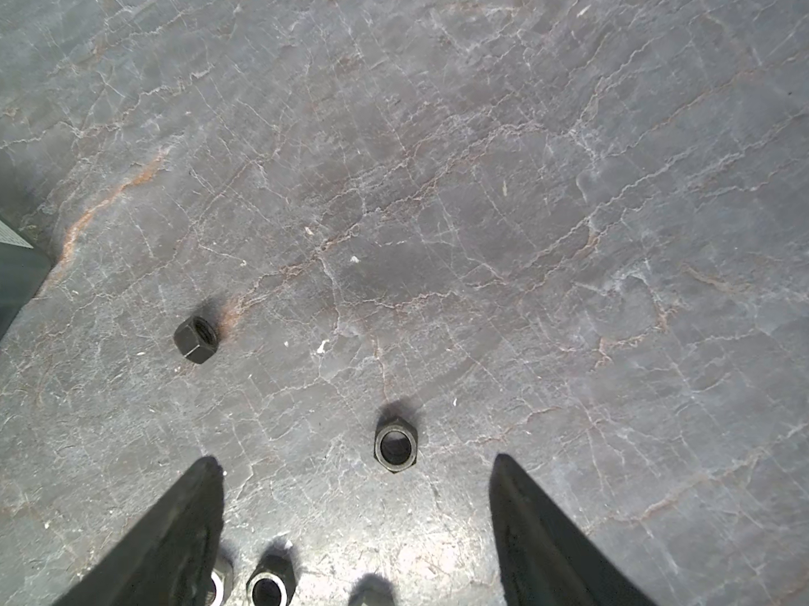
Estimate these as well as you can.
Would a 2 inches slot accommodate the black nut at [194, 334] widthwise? Yes.
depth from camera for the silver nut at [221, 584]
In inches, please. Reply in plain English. The distance from the camera to the silver nut at [221, 584] is 7.3 inches.
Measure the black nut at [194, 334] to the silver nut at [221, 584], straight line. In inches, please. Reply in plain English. A string stretched from the black nut at [194, 334] to the silver nut at [221, 584] would measure 4.5 inches.
